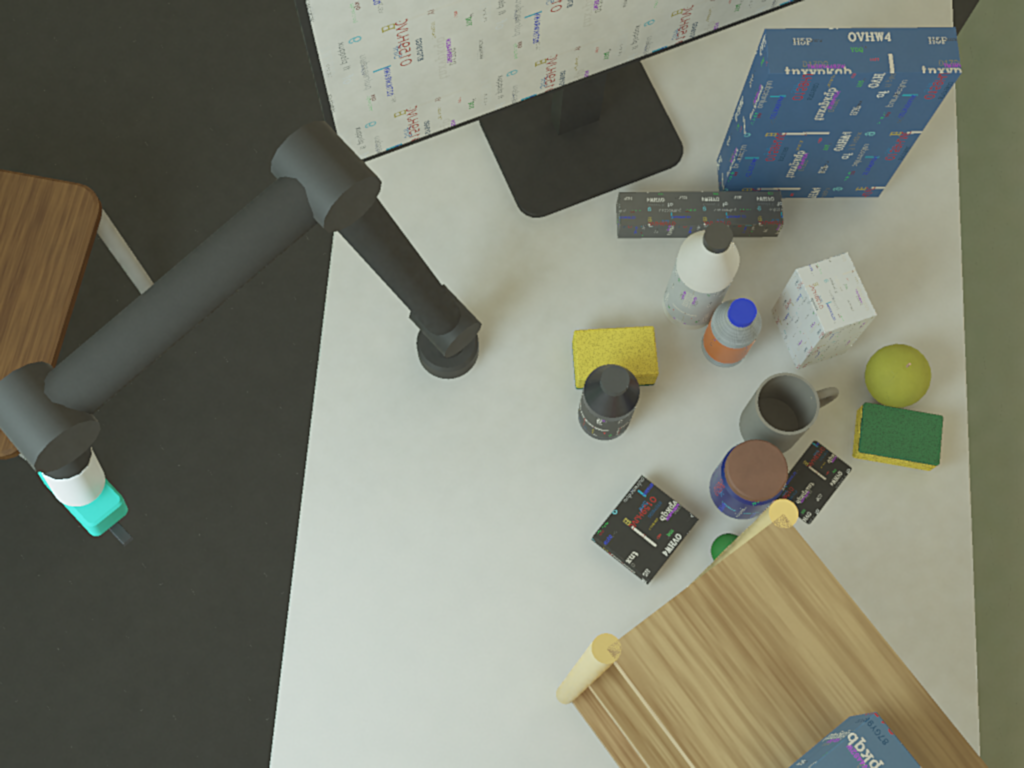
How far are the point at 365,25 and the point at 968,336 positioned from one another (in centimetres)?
146.5

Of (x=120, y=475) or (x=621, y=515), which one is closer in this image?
(x=621, y=515)

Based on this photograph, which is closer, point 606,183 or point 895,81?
point 895,81

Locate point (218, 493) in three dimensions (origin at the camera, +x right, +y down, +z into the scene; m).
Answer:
(-0.526, 0.196, 2.293)

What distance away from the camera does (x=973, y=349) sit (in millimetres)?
2239

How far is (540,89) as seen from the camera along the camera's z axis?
1425mm

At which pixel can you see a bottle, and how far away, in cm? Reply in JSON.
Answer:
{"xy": [701, 277], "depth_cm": 137.3}

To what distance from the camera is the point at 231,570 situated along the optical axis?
2.25 m

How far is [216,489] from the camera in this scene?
2.29 meters

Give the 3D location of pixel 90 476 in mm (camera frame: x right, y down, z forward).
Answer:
(-329, 72, 997)

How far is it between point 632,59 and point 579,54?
0.09 m

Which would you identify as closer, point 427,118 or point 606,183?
point 427,118

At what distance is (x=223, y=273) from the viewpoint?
90.5cm

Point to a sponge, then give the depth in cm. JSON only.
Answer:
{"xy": [616, 351], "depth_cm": 146.0}

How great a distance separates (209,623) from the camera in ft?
7.30

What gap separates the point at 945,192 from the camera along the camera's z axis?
157.0cm

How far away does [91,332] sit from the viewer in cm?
237.9

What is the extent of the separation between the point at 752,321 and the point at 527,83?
0.36m

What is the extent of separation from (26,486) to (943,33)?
1727mm
